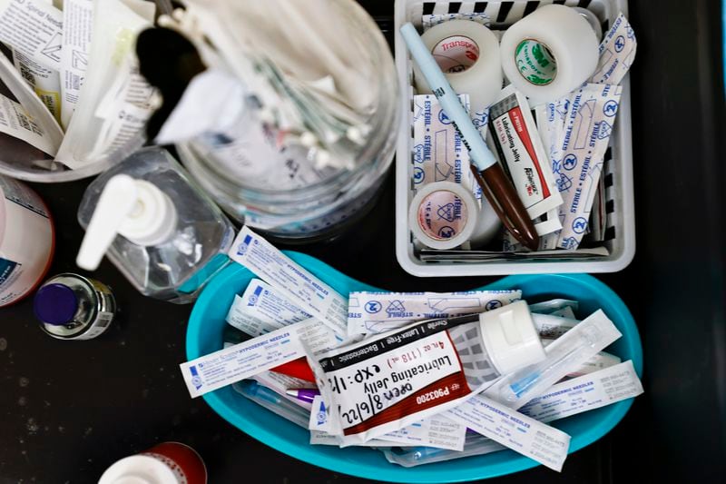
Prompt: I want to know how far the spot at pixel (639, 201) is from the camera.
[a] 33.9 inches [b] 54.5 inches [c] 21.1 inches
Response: [c]

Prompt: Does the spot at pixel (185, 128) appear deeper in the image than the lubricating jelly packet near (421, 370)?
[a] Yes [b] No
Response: [b]

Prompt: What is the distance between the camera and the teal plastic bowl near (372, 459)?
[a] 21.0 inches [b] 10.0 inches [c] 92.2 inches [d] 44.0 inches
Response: [a]

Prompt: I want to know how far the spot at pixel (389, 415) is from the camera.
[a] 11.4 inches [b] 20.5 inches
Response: [b]

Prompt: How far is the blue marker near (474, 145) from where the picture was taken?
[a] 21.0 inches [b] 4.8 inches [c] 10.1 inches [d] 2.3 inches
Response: [a]

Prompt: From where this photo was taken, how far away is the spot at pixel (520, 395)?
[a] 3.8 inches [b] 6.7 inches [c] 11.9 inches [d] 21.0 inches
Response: [d]

